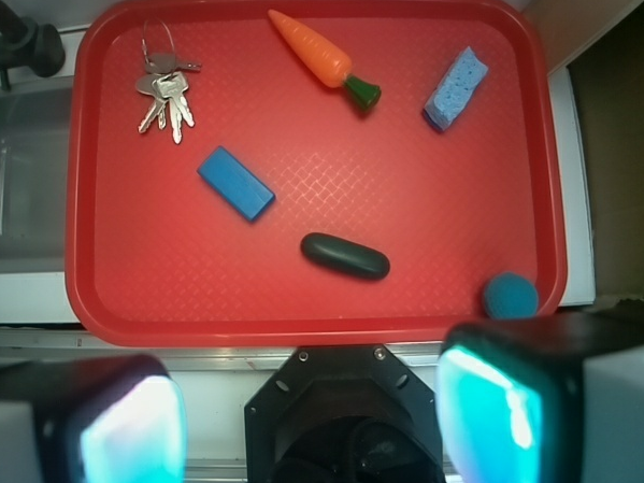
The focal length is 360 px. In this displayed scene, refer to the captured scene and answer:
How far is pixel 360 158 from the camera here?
323 millimetres

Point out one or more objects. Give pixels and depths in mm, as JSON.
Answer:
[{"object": "red tray", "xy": [416, 202], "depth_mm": 321}, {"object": "carrot", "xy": [314, 48], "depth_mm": 311}]

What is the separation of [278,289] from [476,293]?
0.176m

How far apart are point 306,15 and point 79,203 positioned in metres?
0.270

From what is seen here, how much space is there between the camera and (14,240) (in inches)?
12.19

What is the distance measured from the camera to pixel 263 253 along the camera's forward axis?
12.23 inches

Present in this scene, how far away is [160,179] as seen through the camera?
1.030 ft

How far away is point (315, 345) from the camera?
0.293 meters

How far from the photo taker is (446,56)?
33.5cm

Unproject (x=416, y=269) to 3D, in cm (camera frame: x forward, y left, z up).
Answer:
(31.4, -8.4, -2.5)

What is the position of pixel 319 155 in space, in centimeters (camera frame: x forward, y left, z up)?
(32.1, 0.2, 7.7)

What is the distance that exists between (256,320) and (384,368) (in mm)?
115

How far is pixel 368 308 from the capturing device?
310mm

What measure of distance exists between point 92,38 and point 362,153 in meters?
0.274

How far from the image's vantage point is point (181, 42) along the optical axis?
0.326m
